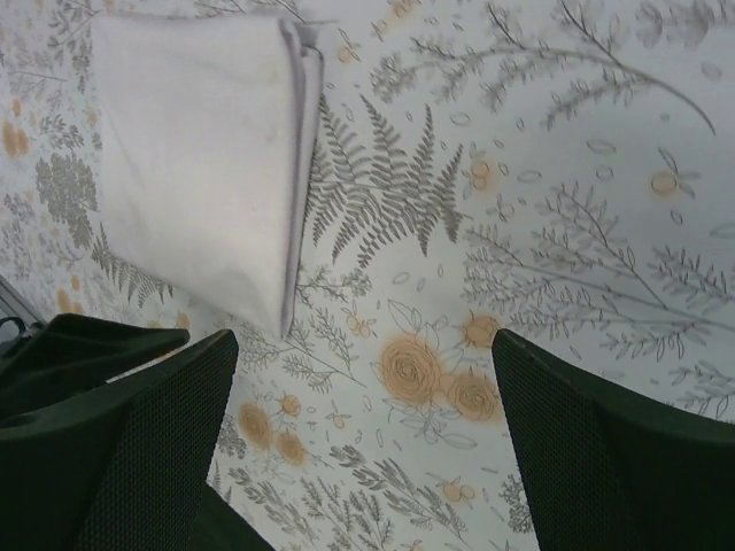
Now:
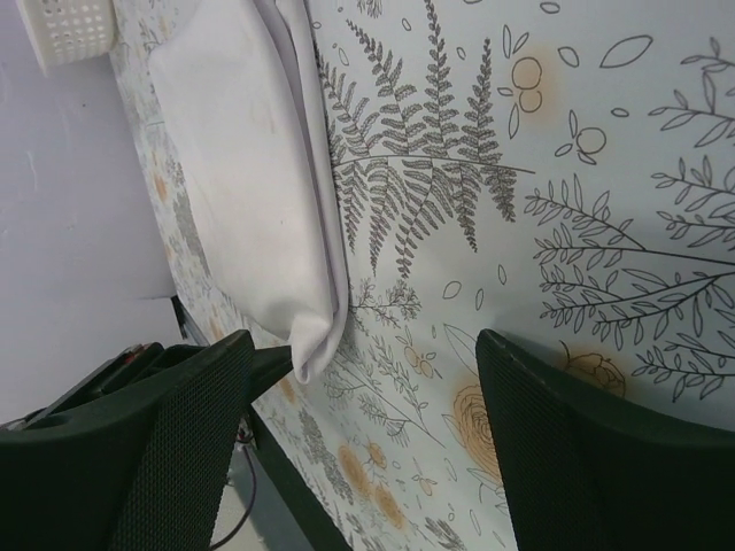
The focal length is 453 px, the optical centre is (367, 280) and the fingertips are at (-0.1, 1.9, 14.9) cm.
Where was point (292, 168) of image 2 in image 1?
[283, 175]
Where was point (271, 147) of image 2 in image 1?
[262, 153]
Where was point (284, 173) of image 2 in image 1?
[272, 177]
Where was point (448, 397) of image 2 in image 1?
[379, 350]
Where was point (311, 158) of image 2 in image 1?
[297, 171]
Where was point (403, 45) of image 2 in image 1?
[403, 126]
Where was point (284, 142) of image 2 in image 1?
[282, 154]
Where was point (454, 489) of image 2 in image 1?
[366, 417]
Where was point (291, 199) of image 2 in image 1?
[274, 197]
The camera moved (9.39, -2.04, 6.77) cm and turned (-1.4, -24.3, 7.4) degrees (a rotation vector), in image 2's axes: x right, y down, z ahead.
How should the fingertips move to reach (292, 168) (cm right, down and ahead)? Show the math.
In image 1: (283, 175)
Lens distortion: small
Corrected for the turn = (283, 175) rotated by (1.4, 24.3, -7.4) degrees = (464, 162)
Shift in x = 464 - 292 = 172 px
Pixels from centre = 464 - 367 = 97 px
Depth = (focal length · move right - pixels from centre · move ahead) / shift = (453 · 9.39 - 97 · 6.77) / 172 = (4253.67 - 656.69) / 172 = 3596.98 / 172 = 20.9 cm
Right of the camera = (x - centre x) · depth / focal length = (292 - 367) · 20.9 / 453 = -3.5 cm
Down from the camera = (y - centre y) · depth / focal length = (168 - 280) · 20.9 / 453 = -5.2 cm
Offset = (right, down, depth) - fingertips = (-3.5, -5.2, 20.9) - (-0.1, 1.9, 14.9) = (-3.4, -7.1, 6.0) cm
Between the fingers? no
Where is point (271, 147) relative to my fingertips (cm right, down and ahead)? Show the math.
In image 1: (262, 153)
Lens distortion: small
Corrected for the turn = (262, 153) rotated by (1.4, 24.3, -7.4) degrees = (440, 145)
Shift in x = 440 - 271 = 169 px
Pixels from centre = 440 - 367 = 73 px
Depth = (focal length · move right - pixels from centre · move ahead) / shift = (453 · 9.39 - 73 · 6.77) / 169 = (4253.67 - 494.21) / 169 = 3759.46 / 169 = 22.2 cm
Right of the camera = (x - centre x) · depth / focal length = (271 - 367) · 22.2 / 453 = -4.7 cm
Down from the camera = (y - centre y) · depth / focal length = (147 - 280) · 22.2 / 453 = -6.5 cm
Offset = (right, down, depth) - fingertips = (-4.7, -6.5, 22.2) - (-0.1, 1.9, 14.9) = (-4.6, -8.4, 7.3) cm
Between the fingers? no
